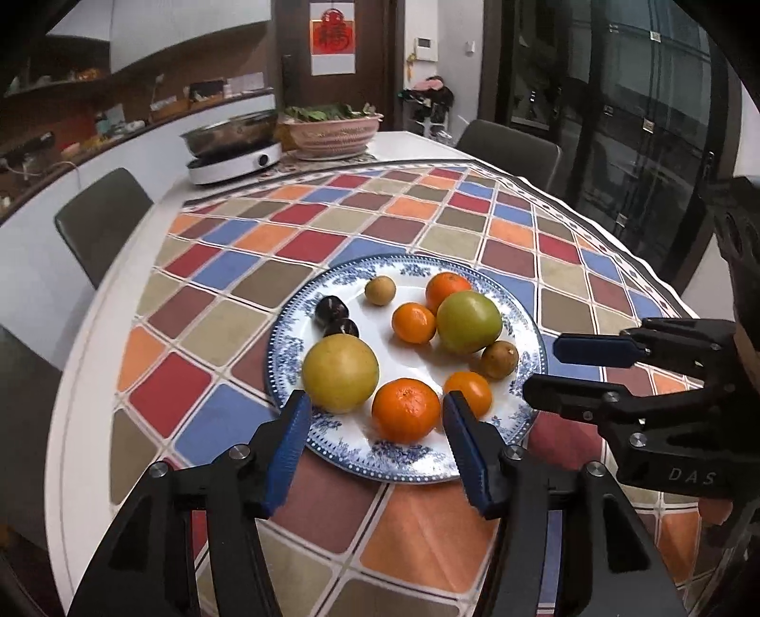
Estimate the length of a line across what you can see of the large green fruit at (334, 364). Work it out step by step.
Actual span ≈ 4.4 cm
Endpoints: (319, 341), (359, 404)
Span in pixels = √((359 − 319)² + (404 − 341)²) = 75 px
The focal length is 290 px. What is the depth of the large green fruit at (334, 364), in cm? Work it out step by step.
Depth = focal length × actual span ÷ span in pixels = 290 × 4.4 ÷ 75 = 17.0 cm
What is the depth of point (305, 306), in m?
0.244
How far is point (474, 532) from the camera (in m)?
0.130
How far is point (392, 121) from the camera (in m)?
1.909
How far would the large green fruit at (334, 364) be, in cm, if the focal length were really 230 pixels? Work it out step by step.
Depth = focal length × actual span ÷ span in pixels = 230 × 4.4 ÷ 75 = 13.5 cm
